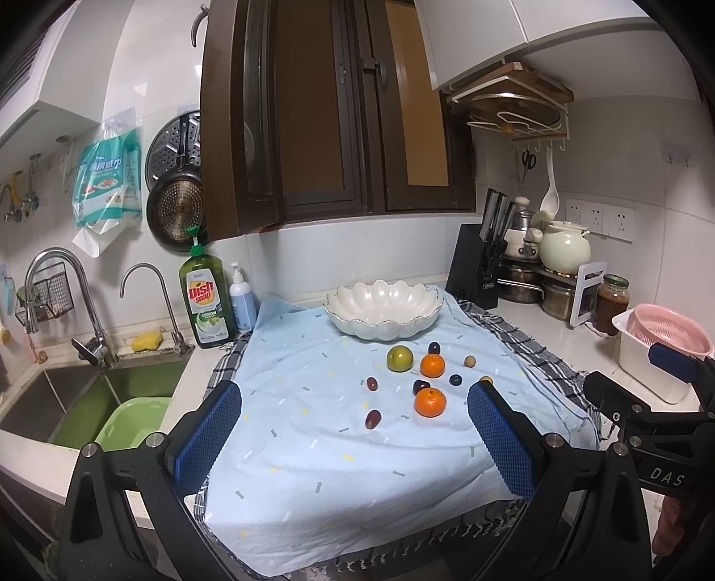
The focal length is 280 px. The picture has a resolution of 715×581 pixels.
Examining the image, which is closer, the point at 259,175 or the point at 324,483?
the point at 324,483

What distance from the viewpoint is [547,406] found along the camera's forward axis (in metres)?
0.336

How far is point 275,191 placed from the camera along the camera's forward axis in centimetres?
65.5

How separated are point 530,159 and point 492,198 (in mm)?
308

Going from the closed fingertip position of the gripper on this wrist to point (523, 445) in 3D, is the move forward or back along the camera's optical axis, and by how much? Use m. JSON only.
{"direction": "back", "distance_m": 0.067}

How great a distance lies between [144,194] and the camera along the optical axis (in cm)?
54.5

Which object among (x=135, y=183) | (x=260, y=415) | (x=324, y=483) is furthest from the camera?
(x=135, y=183)

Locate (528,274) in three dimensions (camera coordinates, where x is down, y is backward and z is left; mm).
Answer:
(-88, -704, -522)

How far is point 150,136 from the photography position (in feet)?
1.613

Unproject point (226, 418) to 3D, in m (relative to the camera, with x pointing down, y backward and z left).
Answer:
(0.043, -0.090, 0.048)

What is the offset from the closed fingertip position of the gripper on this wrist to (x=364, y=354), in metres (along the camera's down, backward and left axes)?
(0.067, -0.424, -0.022)

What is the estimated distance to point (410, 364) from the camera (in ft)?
1.582

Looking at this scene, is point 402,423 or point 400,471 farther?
point 402,423

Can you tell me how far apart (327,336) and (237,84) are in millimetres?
574

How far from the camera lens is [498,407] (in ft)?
0.278

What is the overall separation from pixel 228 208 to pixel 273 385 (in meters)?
0.316

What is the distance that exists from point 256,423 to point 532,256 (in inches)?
32.16

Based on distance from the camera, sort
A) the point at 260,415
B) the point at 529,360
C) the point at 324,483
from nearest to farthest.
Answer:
the point at 324,483 < the point at 260,415 < the point at 529,360

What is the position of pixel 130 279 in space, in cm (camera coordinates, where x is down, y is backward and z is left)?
(-7.2, -60.7, 65.7)

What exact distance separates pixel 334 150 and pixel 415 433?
0.825 meters

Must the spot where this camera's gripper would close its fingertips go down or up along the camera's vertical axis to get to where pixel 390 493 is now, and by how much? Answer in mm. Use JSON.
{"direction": "down", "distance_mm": 180}

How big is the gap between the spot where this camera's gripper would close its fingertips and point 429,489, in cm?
23.5

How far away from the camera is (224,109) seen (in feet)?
1.077

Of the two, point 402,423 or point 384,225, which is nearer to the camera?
point 402,423

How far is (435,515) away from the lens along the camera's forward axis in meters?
0.231

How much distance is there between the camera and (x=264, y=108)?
0.538m

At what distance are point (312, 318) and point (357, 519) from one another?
1.820 feet
